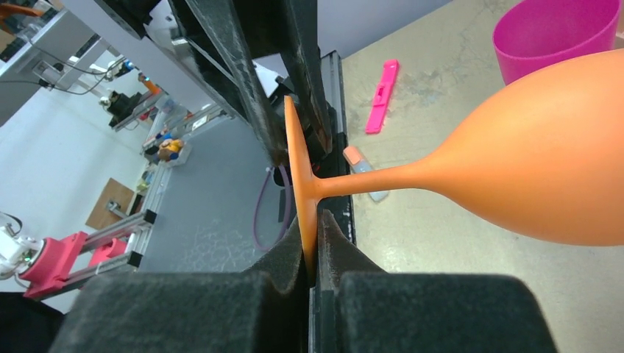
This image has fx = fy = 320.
Question: Camera-to-pixel (580,31) range? No need to be exact.
Answer: 270 millimeters

Question: What depth does the camera see pixel (21,306) at? No need to be exact.
Answer: 858 millimeters

Question: What distance separates pixel (392,242) from the camera? No need to be exact.
Answer: 409 millimeters

